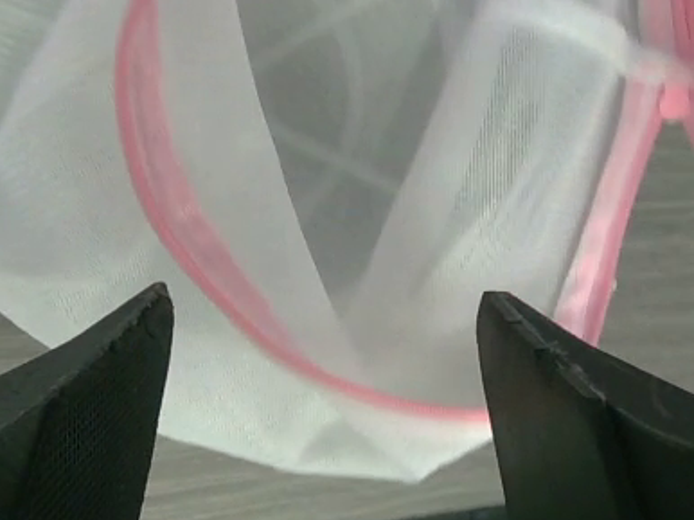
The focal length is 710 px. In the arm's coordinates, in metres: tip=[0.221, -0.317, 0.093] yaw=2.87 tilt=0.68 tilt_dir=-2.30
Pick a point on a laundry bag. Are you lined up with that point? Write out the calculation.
Laundry bag: at (331, 62)
Going straight down, the gripper lands at: (245, 215)
Offset right in the image ≈ 0.027 m
Offset up in the image ≈ 0.047 m
Image right, in the arm's axes = (cos(yaw), sin(yaw)) = (cos(2.87), sin(2.87)) = (-0.963, 0.268)
Image up, in the arm's axes = (-sin(yaw), cos(yaw)) = (-0.268, -0.963)
Move = offset right × image right + offset up × image up = 0.027 × (-0.963, 0.268) + 0.047 × (-0.268, -0.963) = (-0.039, -0.038) m
Goal = tip + move = (0.221, -0.317) + (-0.039, -0.038) = (0.182, -0.355) m
Length of the move = √((-0.039)² + (-0.038)²) = 0.054 m
Lined up (within 0.02 m)? 0.054 ≥ 0.02, so no
